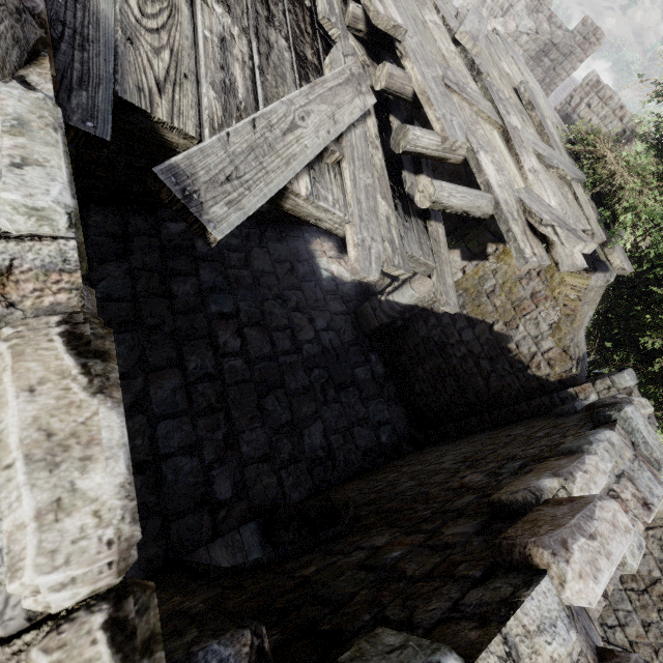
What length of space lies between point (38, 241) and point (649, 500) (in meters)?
4.65

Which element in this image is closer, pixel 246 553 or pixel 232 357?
pixel 246 553

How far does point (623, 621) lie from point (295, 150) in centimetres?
1123

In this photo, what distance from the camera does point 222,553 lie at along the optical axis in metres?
6.51

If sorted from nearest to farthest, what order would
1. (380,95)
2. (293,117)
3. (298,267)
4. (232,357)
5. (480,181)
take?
(293,117) → (480,181) → (380,95) → (232,357) → (298,267)

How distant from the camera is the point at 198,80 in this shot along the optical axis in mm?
2566

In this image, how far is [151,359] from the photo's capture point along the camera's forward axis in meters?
7.70

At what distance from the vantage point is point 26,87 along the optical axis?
50.2 inches

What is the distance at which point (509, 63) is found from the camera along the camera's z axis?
7.91 metres

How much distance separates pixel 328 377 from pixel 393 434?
2.70 meters

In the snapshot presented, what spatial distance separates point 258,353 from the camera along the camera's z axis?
924 cm

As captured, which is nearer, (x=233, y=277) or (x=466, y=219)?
(x=466, y=219)

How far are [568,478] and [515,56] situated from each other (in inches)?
406

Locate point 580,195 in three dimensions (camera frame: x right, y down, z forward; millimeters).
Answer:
(4876, -2666, 6488)

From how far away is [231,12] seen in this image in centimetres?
312

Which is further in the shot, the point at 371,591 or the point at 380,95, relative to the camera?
the point at 380,95

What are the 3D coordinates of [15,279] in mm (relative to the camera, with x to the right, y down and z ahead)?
(-902, -149, 945)

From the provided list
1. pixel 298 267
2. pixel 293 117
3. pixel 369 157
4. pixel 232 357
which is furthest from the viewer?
pixel 298 267

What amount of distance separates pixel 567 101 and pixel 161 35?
18.7m

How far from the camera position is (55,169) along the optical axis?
1.05m

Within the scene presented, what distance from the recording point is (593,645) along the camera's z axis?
63.7 inches

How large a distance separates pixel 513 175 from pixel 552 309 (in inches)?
159

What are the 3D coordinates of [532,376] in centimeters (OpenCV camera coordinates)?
(506, 113, 833)
